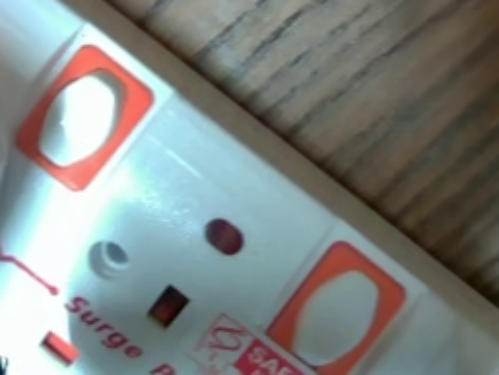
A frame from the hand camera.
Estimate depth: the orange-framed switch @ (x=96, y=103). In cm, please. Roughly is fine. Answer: Approx. 11 cm.
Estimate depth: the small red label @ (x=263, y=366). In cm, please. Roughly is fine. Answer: Approx. 11 cm.
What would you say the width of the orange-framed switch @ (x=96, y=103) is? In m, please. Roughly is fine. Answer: Approx. 0.02 m.
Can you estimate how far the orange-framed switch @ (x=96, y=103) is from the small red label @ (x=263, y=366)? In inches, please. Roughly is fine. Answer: Approx. 2 in.
